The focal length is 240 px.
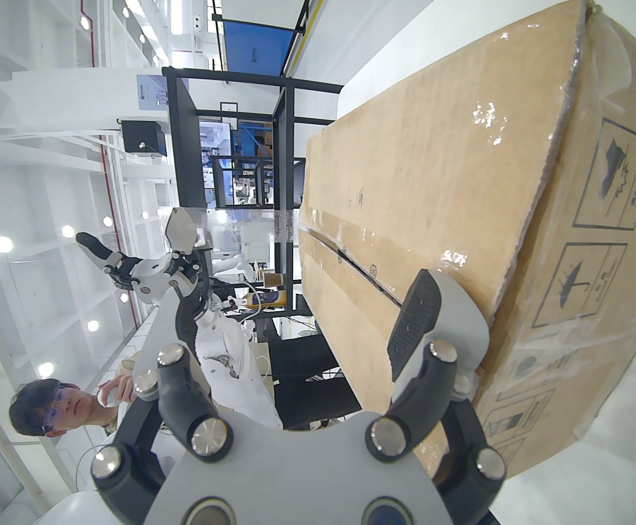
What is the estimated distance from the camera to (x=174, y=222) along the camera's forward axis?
27.2 cm

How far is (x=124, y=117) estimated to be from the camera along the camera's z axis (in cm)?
280.5

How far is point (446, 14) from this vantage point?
272mm

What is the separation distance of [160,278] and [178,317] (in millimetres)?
247

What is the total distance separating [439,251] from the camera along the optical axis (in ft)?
0.351

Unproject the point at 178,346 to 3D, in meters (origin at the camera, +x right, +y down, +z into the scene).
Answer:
(-0.044, 0.027, 0.078)

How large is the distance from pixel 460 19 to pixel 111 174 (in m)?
5.043

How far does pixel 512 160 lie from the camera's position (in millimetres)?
73

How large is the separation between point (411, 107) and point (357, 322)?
0.479ft

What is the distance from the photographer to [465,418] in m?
0.069

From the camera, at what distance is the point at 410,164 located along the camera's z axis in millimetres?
124

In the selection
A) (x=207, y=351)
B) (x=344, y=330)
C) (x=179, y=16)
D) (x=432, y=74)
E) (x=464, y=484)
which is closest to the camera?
(x=464, y=484)

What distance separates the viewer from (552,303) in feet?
0.273

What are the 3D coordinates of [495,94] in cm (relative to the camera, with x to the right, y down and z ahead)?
(6.2, -5.7, 7.6)

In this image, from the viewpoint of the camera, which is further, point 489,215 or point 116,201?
point 116,201

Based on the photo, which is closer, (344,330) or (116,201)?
(344,330)

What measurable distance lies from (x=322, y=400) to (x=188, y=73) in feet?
3.349

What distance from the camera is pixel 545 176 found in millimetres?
68

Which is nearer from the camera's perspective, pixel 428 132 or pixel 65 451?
pixel 428 132

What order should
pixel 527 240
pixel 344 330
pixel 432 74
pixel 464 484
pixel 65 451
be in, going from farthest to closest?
pixel 65 451, pixel 344 330, pixel 432 74, pixel 527 240, pixel 464 484

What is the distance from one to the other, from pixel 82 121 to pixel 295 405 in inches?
157.15

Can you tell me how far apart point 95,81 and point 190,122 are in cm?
332.4

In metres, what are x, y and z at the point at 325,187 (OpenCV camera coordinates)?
(0.014, -0.079, 0.258)
